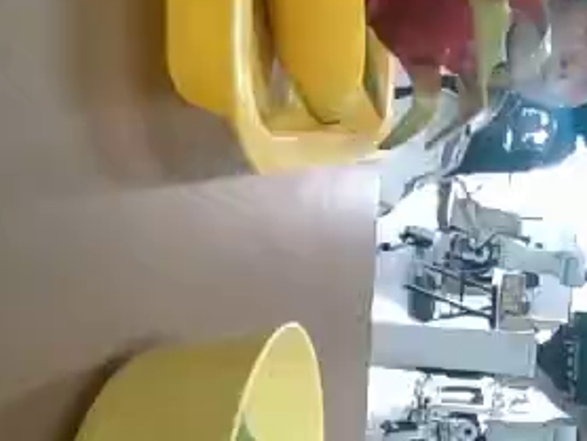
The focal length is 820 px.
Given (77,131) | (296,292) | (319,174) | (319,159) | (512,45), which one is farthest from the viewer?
(319,174)

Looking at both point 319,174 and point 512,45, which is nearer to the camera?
point 512,45

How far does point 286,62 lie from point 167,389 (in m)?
0.168

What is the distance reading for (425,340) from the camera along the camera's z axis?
229.3 cm

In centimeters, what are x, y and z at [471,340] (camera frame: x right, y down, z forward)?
(50.0, 33.7, 223.4)

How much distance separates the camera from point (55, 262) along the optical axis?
8.12 inches

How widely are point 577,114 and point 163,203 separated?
107.4 centimetres

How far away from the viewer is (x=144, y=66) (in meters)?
0.247

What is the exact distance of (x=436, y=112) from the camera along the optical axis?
0.365 meters

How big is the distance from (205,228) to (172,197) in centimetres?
3.2

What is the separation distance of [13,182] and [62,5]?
4.6cm

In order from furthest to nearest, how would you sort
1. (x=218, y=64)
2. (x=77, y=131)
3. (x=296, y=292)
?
(x=296, y=292) → (x=218, y=64) → (x=77, y=131)

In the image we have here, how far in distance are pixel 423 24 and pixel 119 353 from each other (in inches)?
7.76

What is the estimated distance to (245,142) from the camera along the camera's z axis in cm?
24.2

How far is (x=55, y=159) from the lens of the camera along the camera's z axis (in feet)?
0.673

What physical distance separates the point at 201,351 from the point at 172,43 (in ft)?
0.309

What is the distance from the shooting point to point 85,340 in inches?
8.67

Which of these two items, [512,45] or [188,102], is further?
[512,45]

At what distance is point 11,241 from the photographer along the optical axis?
189mm

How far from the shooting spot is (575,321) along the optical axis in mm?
2055

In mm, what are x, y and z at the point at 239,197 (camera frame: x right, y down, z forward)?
(-20, -9, 329)

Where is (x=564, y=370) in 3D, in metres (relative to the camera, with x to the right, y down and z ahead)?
(0.706, 0.390, 2.041)

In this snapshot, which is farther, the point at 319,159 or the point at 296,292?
the point at 296,292
